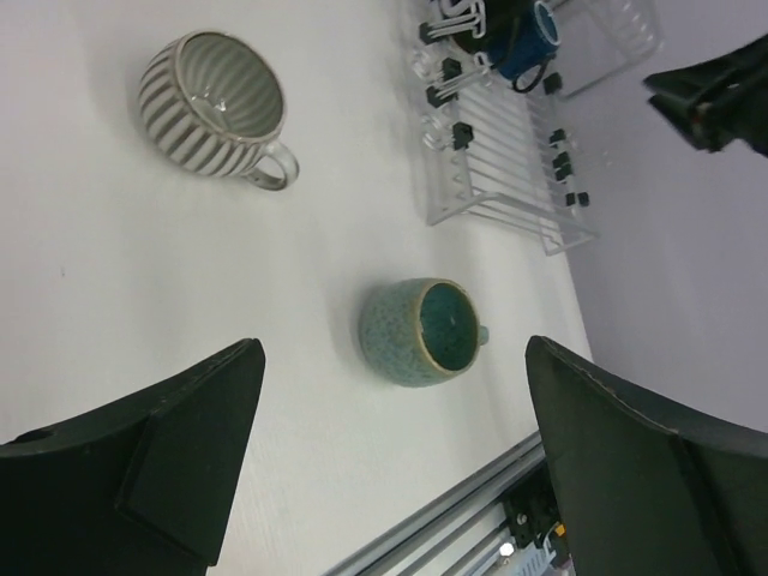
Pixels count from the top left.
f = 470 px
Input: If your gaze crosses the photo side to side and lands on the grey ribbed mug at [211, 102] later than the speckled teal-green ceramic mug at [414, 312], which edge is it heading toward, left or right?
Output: left
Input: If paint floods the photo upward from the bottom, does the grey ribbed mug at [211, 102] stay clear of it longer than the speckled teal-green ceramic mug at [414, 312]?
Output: yes
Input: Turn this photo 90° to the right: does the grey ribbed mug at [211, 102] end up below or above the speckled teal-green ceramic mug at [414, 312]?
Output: above
